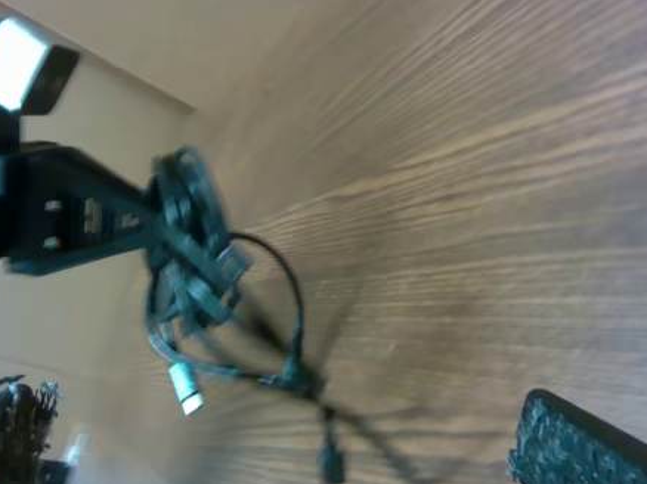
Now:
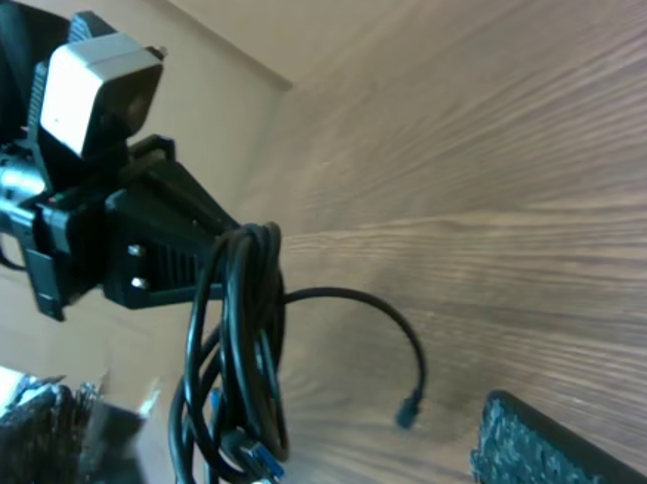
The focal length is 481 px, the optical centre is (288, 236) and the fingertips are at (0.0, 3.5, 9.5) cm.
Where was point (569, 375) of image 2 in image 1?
[438, 300]
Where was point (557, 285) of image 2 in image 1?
[423, 226]
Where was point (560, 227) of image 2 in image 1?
[421, 177]
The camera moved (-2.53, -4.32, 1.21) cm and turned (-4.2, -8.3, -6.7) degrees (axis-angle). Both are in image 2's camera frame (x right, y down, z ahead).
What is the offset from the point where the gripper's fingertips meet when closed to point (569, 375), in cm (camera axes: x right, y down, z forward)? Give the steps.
Match in image 1: (438, 300)
Lens distortion: small
Corrected for the turn = (438, 300) rotated by (4.2, 8.3, 6.7) degrees = (510, 289)
Parallax in y = 289 - 375 = -86 px
Pixels from centre = 289 - 236 = 53 px
Depth = (focal length * move down - pixels from centre * move ahead) / parallax = (481 * (-4.32) - 53 * 1.21) / (-86) = (-2077.92 - 64.13) / (-86) = -2142.05 / (-86) = 24.9 cm
Right of the camera: about 14.7 cm
Down from the camera: about 7.3 cm
Offset = (right, down, depth) - fingertips = (14.7, 7.3, 24.9) - (0.0, 3.5, 9.5) = (14.7, 3.8, 15.4) cm
Would closing now pinch that exact spot? no
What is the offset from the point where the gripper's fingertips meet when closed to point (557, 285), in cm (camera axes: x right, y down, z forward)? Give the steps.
Match in image 1: (423, 226)
Lens distortion: small
Corrected for the turn = (423, 226) rotated by (4.2, 8.3, 6.7) degrees = (505, 210)
Parallax in y = 210 - 285 = -75 px
Pixels from centre = 210 - 236 = -26 px
Depth = (focal length * move down - pixels from centre * move ahead) / parallax = (481 * (-4.32) - (-26) * 1.21) / (-75) = (-2077.92 - (-31.46)) / (-75) = -2046.46 / (-75) = 27.3 cm
Right of the camera = (x - centre x) * depth / focal length = (557 - 288) * 27.3 / 481 = 15.3 cm
Down from the camera = (y - centre y) * depth / focal length = (285 - 236) * 27.3 / 481 = 2.8 cm
Offset = (right, down, depth) - fingertips = (15.3, 2.8, 27.3) - (0.0, 3.5, 9.5) = (15.3, -0.7, 17.8) cm
Would closing now pinch that exact spot? no
